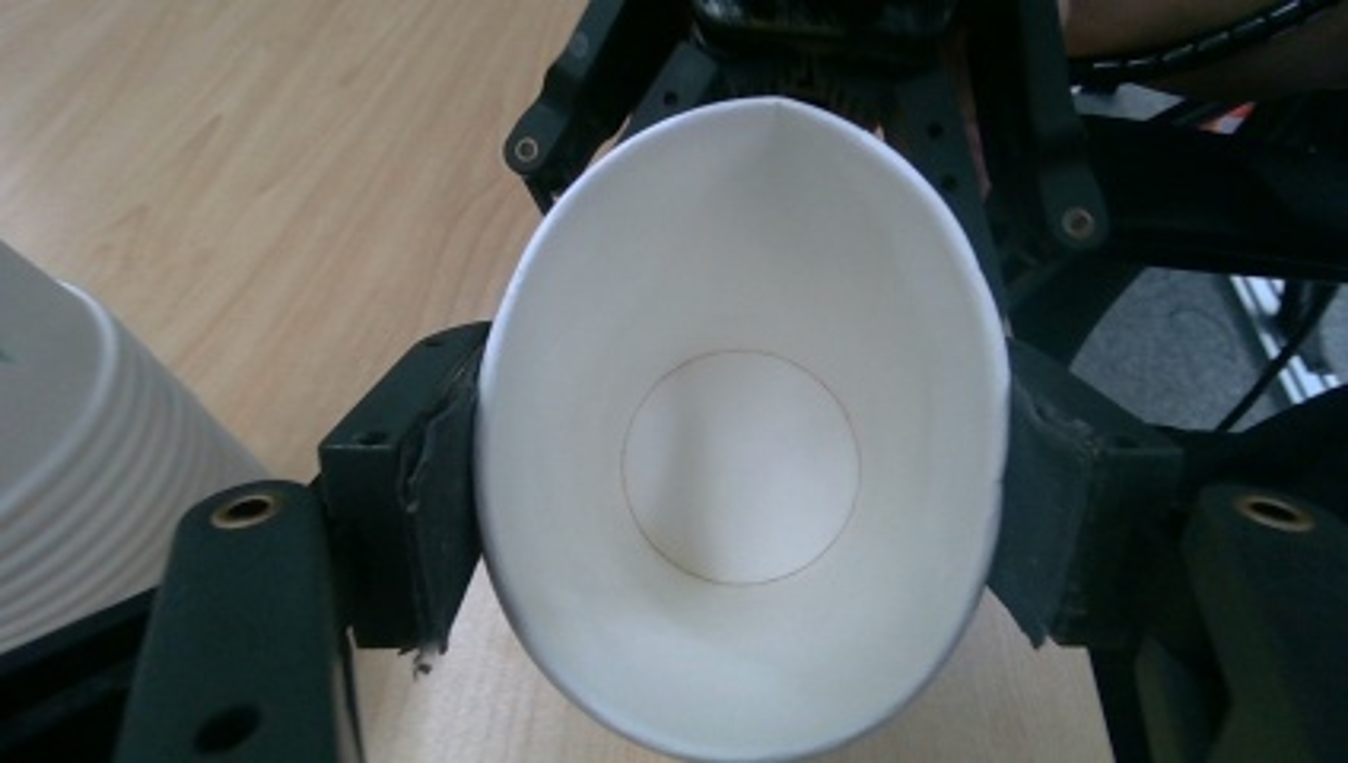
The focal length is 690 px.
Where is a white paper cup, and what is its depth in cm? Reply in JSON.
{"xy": [742, 424], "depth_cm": 10.6}
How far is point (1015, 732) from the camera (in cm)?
18.7
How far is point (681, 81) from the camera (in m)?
0.138
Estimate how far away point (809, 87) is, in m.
0.136
